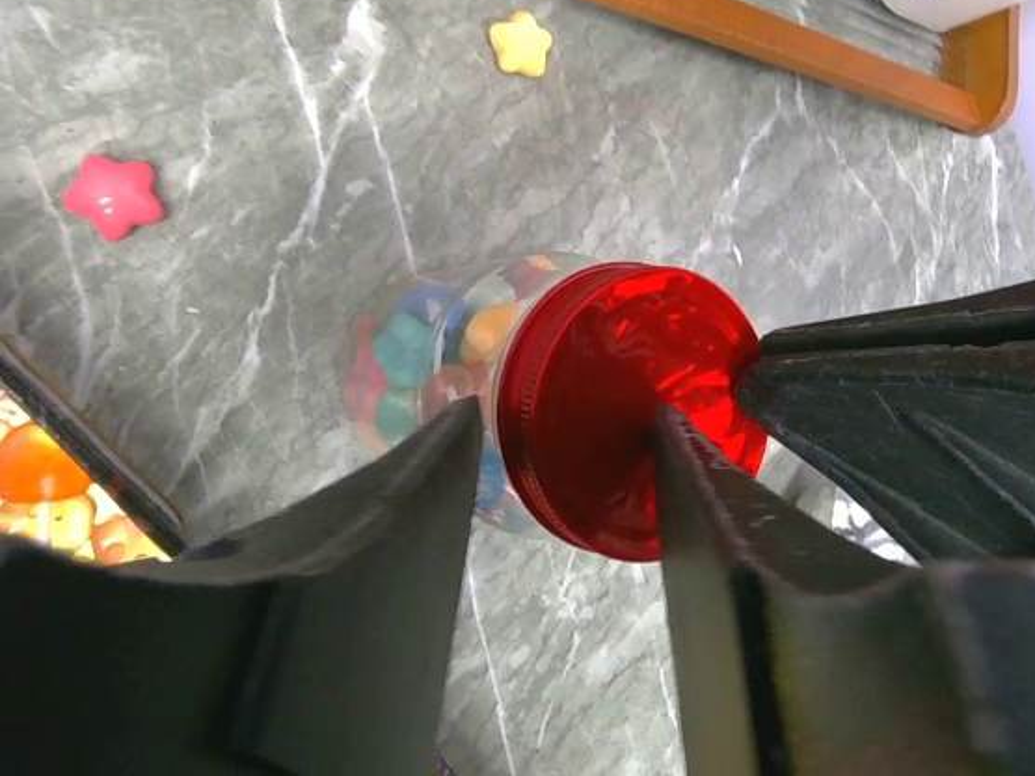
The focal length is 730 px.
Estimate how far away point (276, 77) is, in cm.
23.4
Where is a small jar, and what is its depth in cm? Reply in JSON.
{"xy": [572, 347], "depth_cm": 14.3}
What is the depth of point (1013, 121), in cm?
47.8
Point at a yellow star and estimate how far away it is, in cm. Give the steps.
Location: (524, 45)
Opposite edges: (521, 12), (521, 73)
Apparent size = 73 - 12 = 61 px
Physical size: about 2.2 cm
Depth = focal length * physical size / apparent size = 730 * 2.2 / 61 = 26.3 cm
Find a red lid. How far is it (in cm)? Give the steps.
Location: (626, 339)
Opposite edges: (522, 495), (737, 309)
Apparent size = sqrt((737 - 522)^2 + (495 - 309)^2) = 284 px
Physical size: about 6.2 cm
Depth = focal length * physical size / apparent size = 730 * 6.2 / 284 = 15.9 cm
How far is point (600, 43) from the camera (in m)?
0.301
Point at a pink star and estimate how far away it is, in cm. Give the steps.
Location: (108, 190)
Opposite edges: (95, 223), (143, 162)
Apparent size = sqrt((143 - 95)^2 + (223 - 162)^2) = 78 px
Physical size: about 2.2 cm
Depth = focal length * physical size / apparent size = 730 * 2.2 / 78 = 20.6 cm
